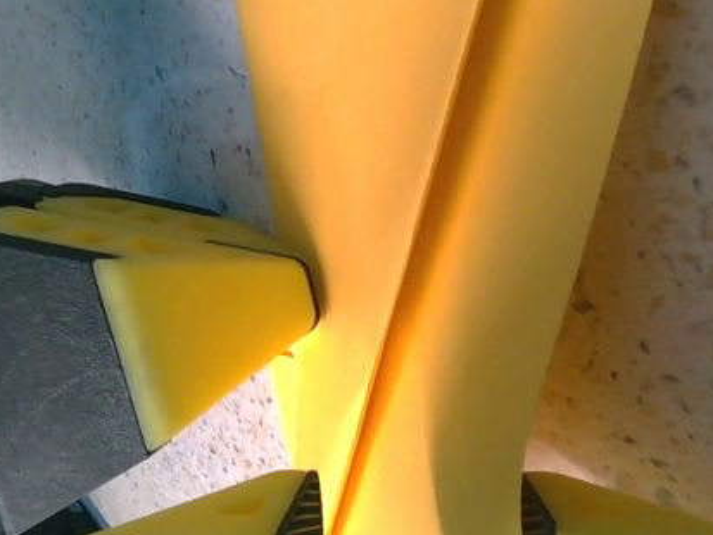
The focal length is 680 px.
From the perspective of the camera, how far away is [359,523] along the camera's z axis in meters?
0.14

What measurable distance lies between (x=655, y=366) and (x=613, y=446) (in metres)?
0.01

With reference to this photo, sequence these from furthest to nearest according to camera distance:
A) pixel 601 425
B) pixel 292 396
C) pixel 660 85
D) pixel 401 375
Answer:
pixel 292 396 > pixel 401 375 > pixel 601 425 > pixel 660 85

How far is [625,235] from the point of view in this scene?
82mm

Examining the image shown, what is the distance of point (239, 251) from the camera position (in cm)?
13.3

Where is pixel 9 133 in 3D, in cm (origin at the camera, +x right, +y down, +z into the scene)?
(-16.2, -6.3, 32.5)

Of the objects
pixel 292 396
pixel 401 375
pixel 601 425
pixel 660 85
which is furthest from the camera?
pixel 292 396

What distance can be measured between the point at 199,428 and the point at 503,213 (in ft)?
0.55

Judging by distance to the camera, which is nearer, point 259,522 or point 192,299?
point 259,522

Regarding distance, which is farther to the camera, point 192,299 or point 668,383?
point 192,299

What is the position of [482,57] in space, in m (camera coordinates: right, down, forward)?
(0.017, -0.028, 0.087)

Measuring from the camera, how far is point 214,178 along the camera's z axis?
0.547 feet

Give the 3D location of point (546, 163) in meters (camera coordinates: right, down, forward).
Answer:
(0.024, -0.013, 0.084)

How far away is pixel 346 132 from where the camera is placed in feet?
0.38

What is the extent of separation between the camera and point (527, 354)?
94 mm

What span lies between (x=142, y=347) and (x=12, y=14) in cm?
20.8

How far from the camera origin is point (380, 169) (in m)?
0.11

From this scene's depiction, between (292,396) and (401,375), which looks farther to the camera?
(292,396)

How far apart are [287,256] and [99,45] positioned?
0.11 metres

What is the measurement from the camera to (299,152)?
0.13 m

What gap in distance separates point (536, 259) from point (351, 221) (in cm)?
4.0

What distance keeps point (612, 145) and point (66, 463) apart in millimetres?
106

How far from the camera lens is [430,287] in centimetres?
10.4
